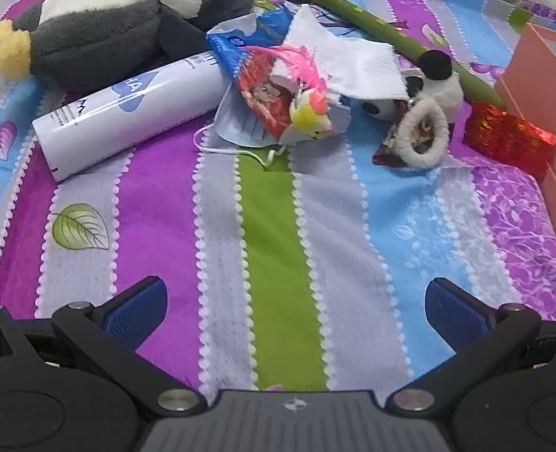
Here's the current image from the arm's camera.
Is the point at <127, 41> less than 70cm from the camera? Return a boolean.
Answer:
True
So how much further back is the point at <469, 44> than the point at <263, 136>, then in centimeters?
Answer:
14.9cm.
Checking: how far is the point at <191, 212> from my camera right now in centimeters?
Answer:
30.4cm.
Between the point at <263, 136> and the point at <78, 8>, what's the distance in centimeters?
Answer:
22.4cm.
